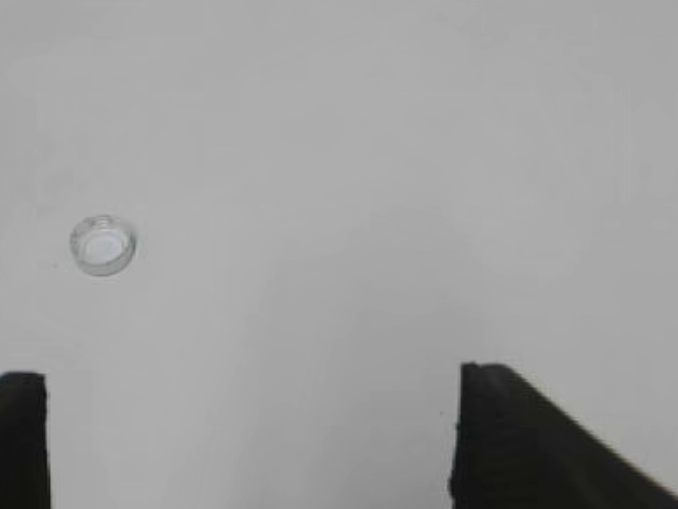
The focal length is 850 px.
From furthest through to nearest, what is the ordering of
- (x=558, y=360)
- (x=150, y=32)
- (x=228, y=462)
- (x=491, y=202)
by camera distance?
(x=150, y=32) → (x=491, y=202) → (x=558, y=360) → (x=228, y=462)

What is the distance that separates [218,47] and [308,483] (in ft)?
0.897

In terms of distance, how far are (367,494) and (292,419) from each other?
45 mm

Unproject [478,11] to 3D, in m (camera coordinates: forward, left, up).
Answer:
(0.540, -0.086, 0.151)

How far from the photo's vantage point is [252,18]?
0.525 meters

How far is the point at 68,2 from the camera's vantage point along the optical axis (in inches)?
20.58

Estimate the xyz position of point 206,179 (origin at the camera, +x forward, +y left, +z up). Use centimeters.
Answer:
(44.8, 7.1, 4.0)

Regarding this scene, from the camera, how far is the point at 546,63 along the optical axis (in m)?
0.516

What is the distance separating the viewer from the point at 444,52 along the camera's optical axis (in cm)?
51.6

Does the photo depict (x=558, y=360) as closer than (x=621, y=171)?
Yes

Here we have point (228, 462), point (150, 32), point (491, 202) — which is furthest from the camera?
point (150, 32)

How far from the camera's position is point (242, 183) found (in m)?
0.448

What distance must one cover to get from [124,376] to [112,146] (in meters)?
0.141

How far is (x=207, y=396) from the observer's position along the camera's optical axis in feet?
1.230

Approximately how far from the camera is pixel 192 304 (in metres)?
0.402

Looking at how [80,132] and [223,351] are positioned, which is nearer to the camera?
[223,351]

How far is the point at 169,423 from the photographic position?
366 mm

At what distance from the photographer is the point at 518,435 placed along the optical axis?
0.324ft

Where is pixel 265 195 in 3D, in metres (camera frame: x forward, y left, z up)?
(0.444, 0.039, 0.031)

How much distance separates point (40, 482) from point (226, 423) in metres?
0.261

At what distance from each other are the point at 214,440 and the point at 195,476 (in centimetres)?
1.8

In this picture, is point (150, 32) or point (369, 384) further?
point (150, 32)

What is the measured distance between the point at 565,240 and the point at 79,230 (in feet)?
0.800
